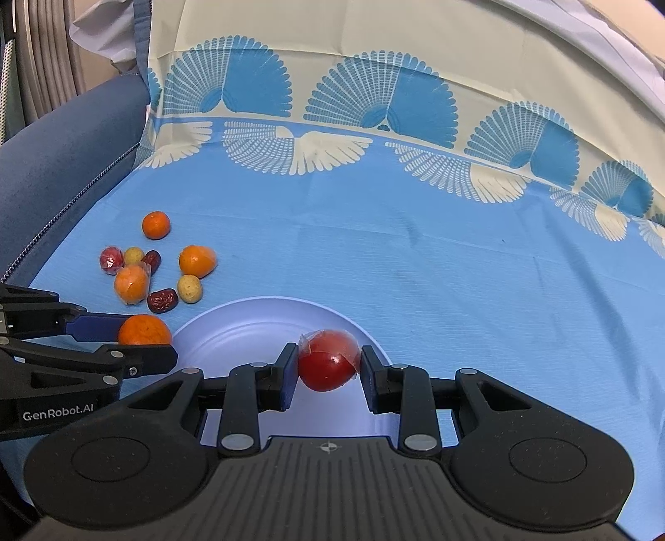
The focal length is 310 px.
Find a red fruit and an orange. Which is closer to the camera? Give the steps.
Red fruit: at (328, 356), depth ≈ 12.9 cm
Orange: at (144, 329), depth ≈ 16.5 cm
Comparison: 12.9 < 16.5
Closer to the camera: red fruit
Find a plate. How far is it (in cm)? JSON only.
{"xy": [243, 331], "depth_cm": 26.1}
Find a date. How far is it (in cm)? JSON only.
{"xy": [162, 301], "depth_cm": 27.1}
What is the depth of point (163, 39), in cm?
41.0
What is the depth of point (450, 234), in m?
0.37
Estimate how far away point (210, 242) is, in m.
0.35
